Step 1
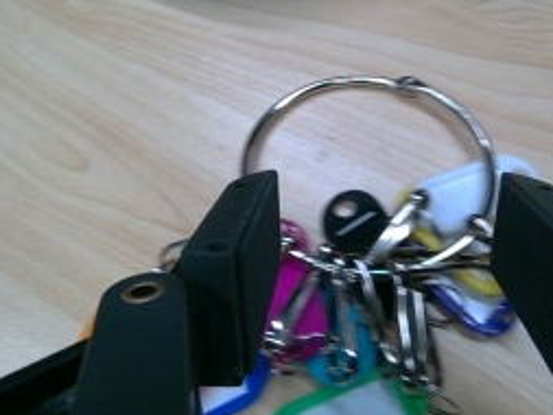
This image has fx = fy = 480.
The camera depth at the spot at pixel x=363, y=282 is 5.5 inches.
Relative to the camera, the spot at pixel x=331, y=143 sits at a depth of 6.9 inches.
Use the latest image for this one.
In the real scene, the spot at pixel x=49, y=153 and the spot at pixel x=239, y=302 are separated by 5.5 inches, point to point.
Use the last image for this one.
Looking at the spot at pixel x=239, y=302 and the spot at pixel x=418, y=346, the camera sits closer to the spot at pixel x=239, y=302.
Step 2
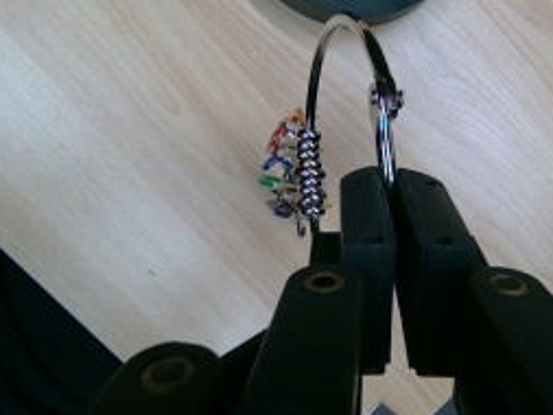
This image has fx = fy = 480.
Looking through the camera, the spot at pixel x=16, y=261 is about 12.6 inches away.
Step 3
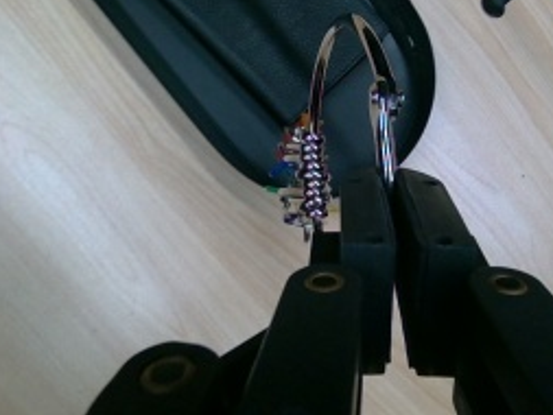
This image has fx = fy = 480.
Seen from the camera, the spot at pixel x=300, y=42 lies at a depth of 12.4 inches.
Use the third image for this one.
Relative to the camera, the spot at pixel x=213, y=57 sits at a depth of 12.4 inches.
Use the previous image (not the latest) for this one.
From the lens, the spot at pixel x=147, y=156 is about 12.4 inches away.
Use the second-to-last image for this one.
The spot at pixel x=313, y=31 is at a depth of 12.1 inches.
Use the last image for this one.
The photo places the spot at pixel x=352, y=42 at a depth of 12.4 inches.
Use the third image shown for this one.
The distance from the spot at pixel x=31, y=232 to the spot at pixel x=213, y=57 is 6.2 inches.
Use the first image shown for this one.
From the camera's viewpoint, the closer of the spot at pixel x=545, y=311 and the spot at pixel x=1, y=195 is the spot at pixel x=545, y=311.
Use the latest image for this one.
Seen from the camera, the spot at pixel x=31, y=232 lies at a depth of 12.7 inches.
